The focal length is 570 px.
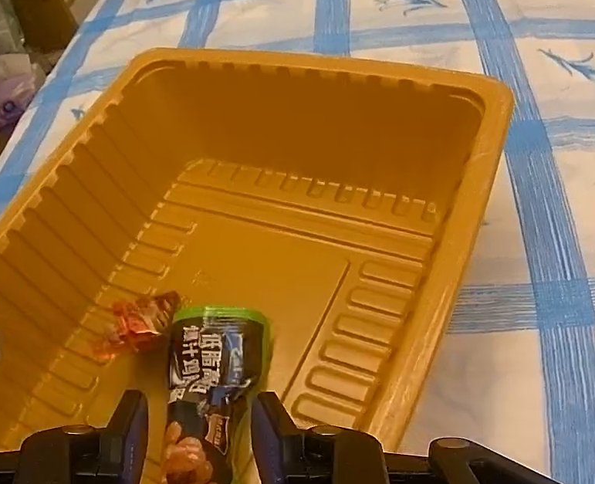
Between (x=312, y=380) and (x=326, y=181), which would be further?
(x=326, y=181)

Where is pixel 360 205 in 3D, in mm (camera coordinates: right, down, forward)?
(33, -19, 299)

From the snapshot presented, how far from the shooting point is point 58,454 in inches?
3.10

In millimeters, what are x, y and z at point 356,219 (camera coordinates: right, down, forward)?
(31, -11, 294)

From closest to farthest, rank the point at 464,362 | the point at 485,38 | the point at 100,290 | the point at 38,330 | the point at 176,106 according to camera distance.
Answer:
the point at 464,362 < the point at 38,330 < the point at 100,290 < the point at 176,106 < the point at 485,38

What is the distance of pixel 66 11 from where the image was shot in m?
1.085

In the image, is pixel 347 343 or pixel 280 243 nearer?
pixel 347 343

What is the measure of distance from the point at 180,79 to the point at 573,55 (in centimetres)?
26.0

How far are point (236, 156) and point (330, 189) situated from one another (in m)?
0.062

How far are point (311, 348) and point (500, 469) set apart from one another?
0.177 metres

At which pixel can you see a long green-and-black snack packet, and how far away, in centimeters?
[211, 413], 22.0 centimeters

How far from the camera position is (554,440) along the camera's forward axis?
8.13 inches

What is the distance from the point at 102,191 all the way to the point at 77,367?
9.5 cm

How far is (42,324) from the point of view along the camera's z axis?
0.887 ft

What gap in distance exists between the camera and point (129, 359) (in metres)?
0.269

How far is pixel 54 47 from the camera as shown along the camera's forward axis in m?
1.137

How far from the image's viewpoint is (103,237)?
300 mm

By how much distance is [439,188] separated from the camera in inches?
11.12
